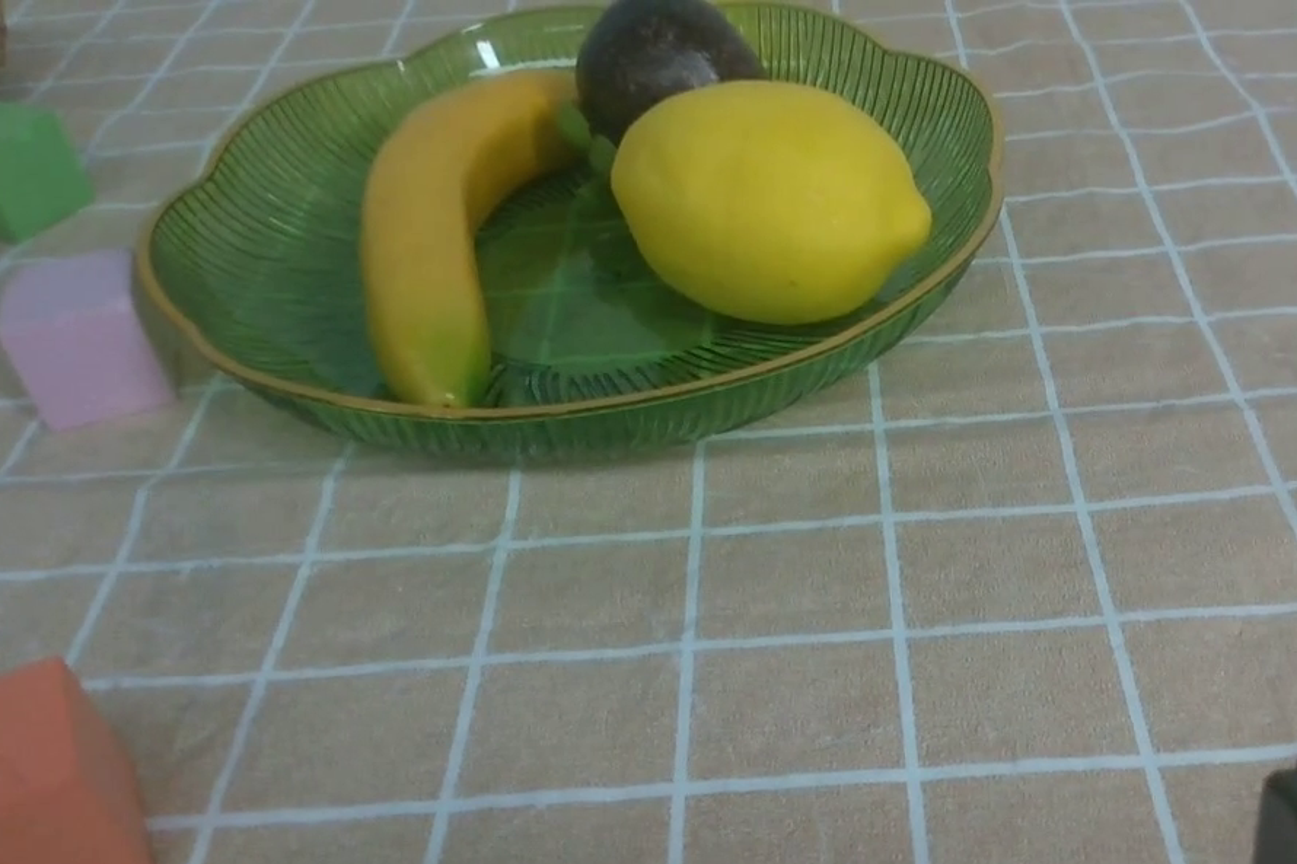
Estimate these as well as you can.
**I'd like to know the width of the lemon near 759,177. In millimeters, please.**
approx. 79 mm

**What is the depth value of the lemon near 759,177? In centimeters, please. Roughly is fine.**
approx. 35 cm

